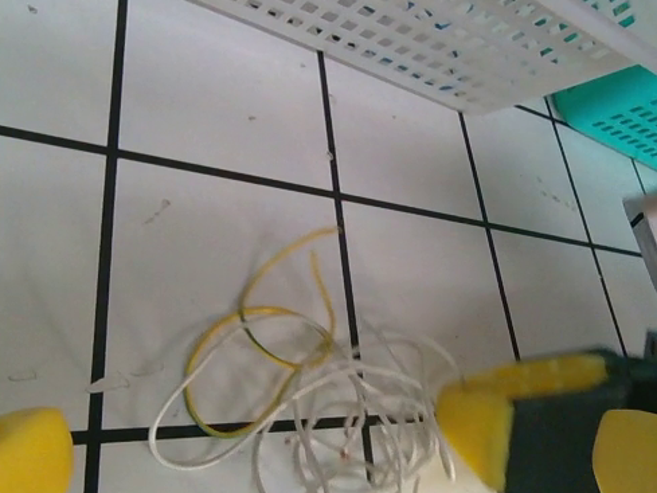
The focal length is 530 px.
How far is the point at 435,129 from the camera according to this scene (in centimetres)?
30.6

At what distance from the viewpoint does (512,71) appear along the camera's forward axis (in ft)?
0.883

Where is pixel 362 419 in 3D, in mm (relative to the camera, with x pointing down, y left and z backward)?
(68, -13, -210)

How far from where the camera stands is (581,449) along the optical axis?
0.171 m

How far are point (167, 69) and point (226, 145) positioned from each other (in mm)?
41

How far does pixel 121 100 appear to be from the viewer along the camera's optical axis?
0.206 meters

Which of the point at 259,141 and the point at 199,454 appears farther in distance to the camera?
the point at 259,141

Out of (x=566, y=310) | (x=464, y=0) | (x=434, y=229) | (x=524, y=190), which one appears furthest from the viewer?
(x=524, y=190)

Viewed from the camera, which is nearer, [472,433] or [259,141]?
[472,433]

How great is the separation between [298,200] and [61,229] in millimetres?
97

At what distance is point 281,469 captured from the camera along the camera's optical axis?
0.185 metres

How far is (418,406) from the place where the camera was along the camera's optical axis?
0.743 ft

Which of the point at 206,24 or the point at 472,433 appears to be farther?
the point at 206,24

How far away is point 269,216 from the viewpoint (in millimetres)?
223

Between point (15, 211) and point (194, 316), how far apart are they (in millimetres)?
67

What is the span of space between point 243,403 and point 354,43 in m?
0.176

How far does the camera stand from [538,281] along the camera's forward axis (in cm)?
30.4

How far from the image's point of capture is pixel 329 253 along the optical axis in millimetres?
232

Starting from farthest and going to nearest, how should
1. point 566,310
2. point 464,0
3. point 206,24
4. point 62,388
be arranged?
point 566,310 > point 206,24 > point 464,0 > point 62,388

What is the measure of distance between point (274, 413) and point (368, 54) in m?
0.179

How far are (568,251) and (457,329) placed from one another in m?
0.123

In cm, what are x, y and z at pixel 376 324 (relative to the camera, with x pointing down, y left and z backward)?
(3.4, -2.1, -23.1)

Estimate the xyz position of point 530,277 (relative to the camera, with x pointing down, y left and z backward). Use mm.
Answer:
(17, -114, -302)
